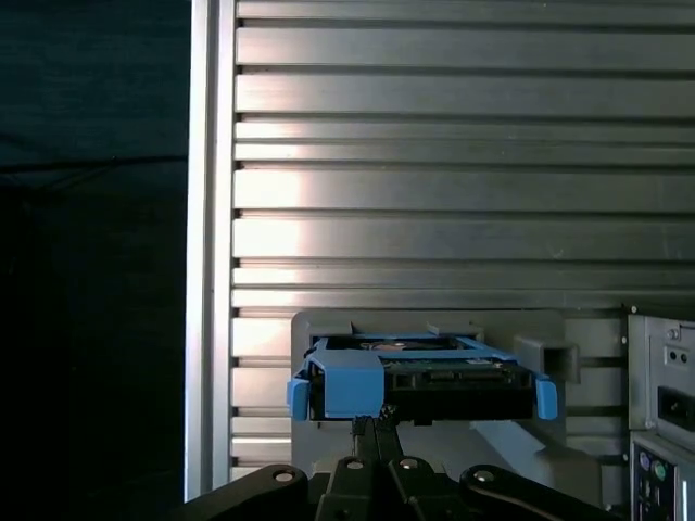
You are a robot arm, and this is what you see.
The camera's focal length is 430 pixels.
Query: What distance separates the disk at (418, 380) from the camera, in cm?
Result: Its depth is about 19.1cm.
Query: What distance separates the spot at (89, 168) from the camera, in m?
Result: Close to 1.055m.
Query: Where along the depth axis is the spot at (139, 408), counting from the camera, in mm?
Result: Roughly 1126mm.
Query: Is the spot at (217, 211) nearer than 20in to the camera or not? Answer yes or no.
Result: yes
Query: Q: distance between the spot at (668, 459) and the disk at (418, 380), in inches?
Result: Approximately 9.3in.
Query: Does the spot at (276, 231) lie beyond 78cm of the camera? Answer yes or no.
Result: no
